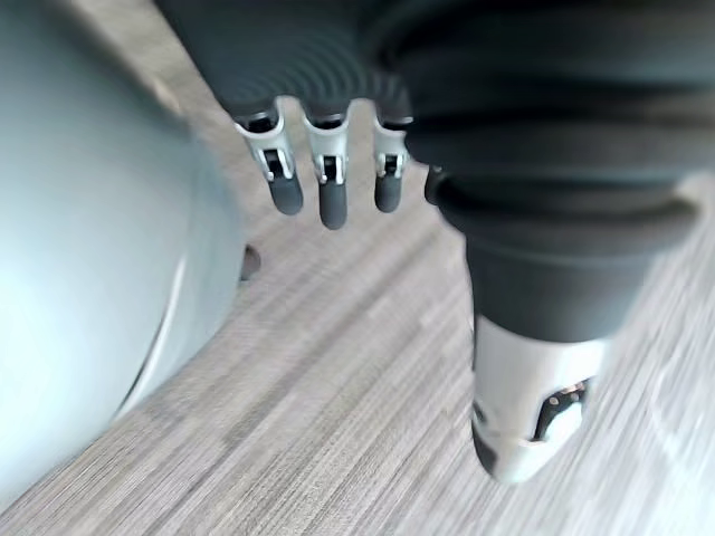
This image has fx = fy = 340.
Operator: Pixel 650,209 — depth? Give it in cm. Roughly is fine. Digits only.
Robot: 8
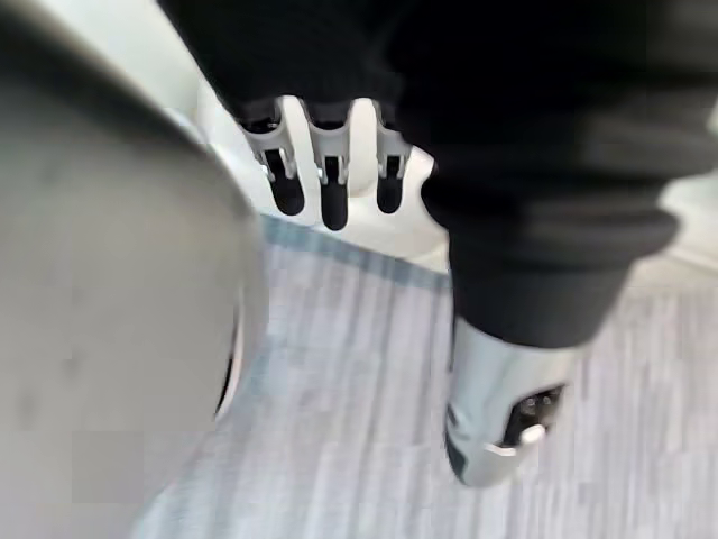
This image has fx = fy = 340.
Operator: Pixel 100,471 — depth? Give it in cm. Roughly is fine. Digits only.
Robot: 11
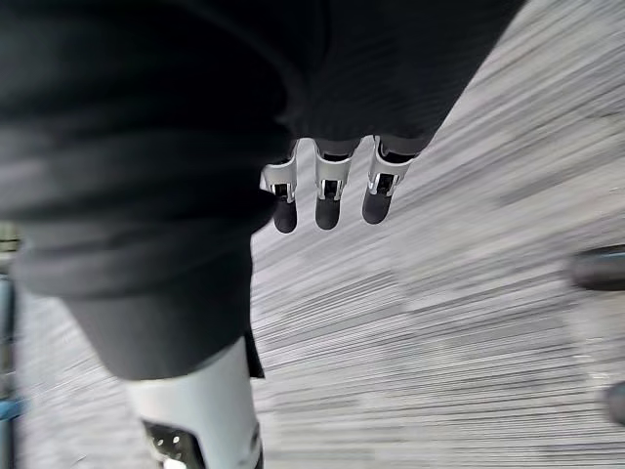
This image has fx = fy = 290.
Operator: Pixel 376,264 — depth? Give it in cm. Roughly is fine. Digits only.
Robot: 70
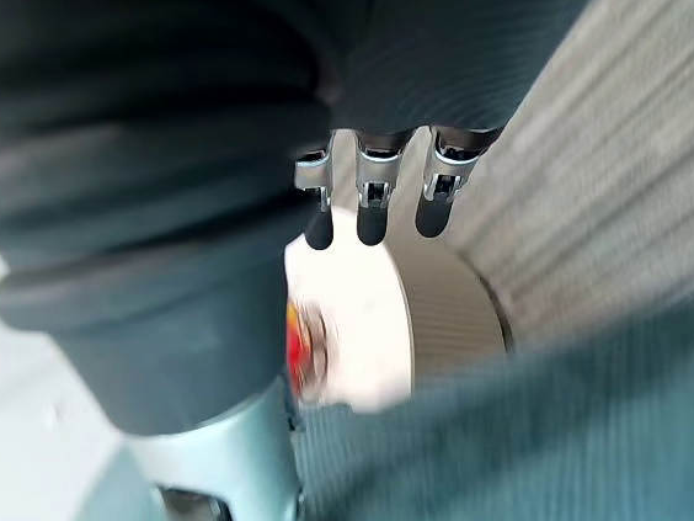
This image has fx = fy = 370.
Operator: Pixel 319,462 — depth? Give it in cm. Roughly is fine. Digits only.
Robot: 14
